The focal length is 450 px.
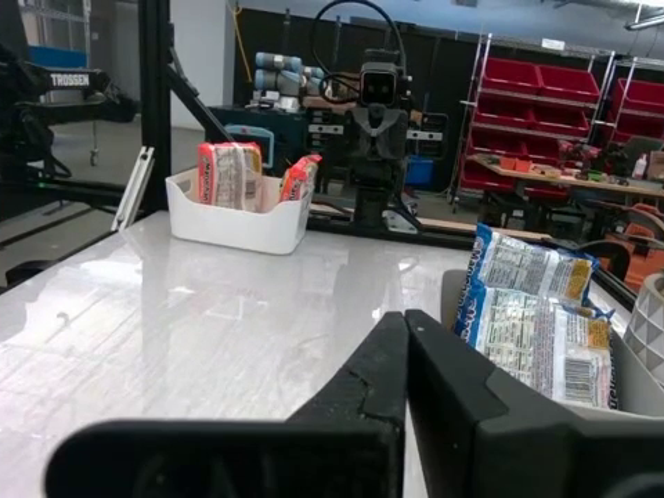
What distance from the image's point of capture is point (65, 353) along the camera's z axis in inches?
14.78

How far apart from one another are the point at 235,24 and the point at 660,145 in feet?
12.565

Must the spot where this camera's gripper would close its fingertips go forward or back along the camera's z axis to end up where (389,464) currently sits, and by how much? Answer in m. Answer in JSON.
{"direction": "back", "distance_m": 0.073}

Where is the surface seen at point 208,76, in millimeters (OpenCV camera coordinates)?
(-1281, -1791, 4737)

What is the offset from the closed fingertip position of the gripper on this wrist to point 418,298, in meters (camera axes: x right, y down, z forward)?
(0.091, 0.042, 0.446)

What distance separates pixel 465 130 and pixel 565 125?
866 millimetres

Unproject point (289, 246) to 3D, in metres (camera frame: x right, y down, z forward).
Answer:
(-0.058, -0.003, 0.629)

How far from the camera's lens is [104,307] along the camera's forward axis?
0.449 meters

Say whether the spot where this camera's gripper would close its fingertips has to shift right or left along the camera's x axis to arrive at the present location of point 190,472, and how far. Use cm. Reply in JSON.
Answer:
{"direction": "left", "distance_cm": 2.8}

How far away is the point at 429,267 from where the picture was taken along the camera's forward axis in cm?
65.3

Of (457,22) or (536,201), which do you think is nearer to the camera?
(536,201)

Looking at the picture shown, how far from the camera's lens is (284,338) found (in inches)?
17.23

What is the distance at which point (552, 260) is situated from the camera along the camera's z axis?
1.262 ft

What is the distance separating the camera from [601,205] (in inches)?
110.75

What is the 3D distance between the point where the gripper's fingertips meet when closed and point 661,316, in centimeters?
28.4

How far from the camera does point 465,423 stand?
6.1 cm

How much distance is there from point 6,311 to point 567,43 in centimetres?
483.1

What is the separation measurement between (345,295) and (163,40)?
1.538 ft

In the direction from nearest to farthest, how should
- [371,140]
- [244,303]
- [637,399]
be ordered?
[637,399] < [244,303] < [371,140]

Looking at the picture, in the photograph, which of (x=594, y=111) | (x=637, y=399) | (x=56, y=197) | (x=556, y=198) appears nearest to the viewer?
(x=637, y=399)

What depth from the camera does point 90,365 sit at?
0.366 meters

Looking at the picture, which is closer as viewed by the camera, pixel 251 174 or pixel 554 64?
pixel 251 174

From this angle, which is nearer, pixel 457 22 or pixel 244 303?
pixel 244 303

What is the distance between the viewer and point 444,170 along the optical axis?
4.400m

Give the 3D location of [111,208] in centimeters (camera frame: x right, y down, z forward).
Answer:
(-38.1, -7.1, 79.7)

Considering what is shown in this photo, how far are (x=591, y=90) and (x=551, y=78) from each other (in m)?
0.359

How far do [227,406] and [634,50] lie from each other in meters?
5.272
